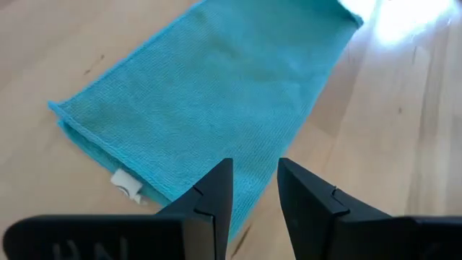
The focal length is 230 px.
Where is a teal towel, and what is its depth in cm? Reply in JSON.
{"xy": [206, 100], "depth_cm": 19.8}
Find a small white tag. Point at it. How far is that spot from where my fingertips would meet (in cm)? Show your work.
Where the fingertips would meet: at (254, 173), depth ≈ 11.0 cm
Small white tag: at (125, 183), depth ≈ 16.1 cm
Ahead = object depth - fingertip depth = 16.1 - 11.0 = 5.1 cm
Right of the fingertips ≈ -8.4 cm
Down from the fingertips ≈ 1.6 cm
Distance = √(ahead² + right² + down²) = √(5.1² + (-8.4)² + 1.6²) = 10.0 cm
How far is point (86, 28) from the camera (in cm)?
18.9
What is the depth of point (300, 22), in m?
0.258
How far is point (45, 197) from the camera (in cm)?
14.4
